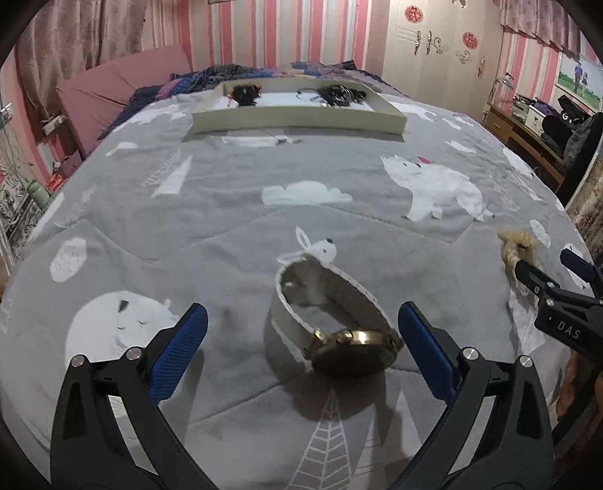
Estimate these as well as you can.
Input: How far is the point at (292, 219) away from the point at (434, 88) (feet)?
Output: About 9.3 ft, straight-line.
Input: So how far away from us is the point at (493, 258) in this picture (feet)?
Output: About 0.6 ft.
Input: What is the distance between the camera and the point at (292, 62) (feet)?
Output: The camera is 7.3 ft from the point at (292, 62).
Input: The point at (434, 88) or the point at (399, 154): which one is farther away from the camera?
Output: The point at (434, 88), I'd say.
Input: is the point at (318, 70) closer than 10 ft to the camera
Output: Yep
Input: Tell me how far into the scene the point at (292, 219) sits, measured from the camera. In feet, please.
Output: It's about 0.6 ft away.
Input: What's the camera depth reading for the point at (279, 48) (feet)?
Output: Close to 6.7 ft.
